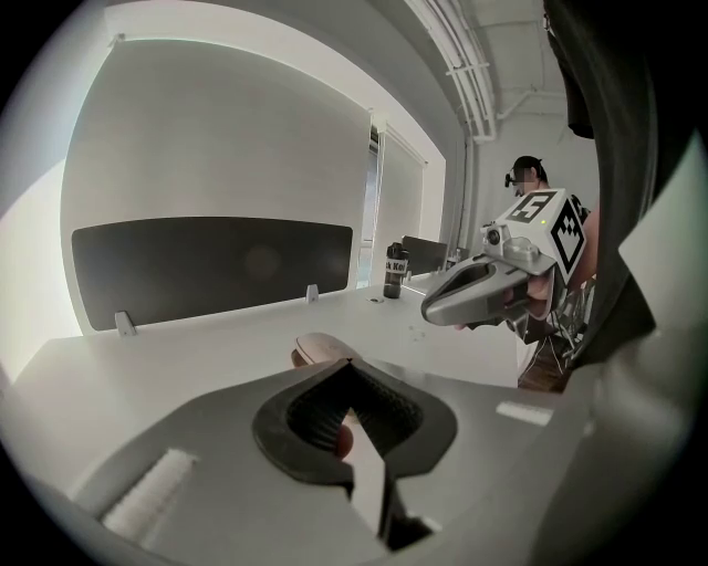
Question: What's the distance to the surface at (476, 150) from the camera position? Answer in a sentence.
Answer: The surface at (476, 150) has a depth from the camera of 2.22 m.

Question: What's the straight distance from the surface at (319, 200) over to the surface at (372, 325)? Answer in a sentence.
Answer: Measured point to point, the surface at (319, 200) and the surface at (372, 325) are 0.57 m apart.

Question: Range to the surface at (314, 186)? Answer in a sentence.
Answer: From the viewpoint of this photo, the surface at (314, 186) is 0.64 m away.

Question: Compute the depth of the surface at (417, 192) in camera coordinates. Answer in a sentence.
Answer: Looking through the camera, the surface at (417, 192) is about 1.43 m away.

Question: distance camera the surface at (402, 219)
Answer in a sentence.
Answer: From the lens, the surface at (402, 219) is about 1.29 m away.

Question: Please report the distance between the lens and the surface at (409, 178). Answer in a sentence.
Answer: The picture puts the surface at (409, 178) at a depth of 1.27 m.

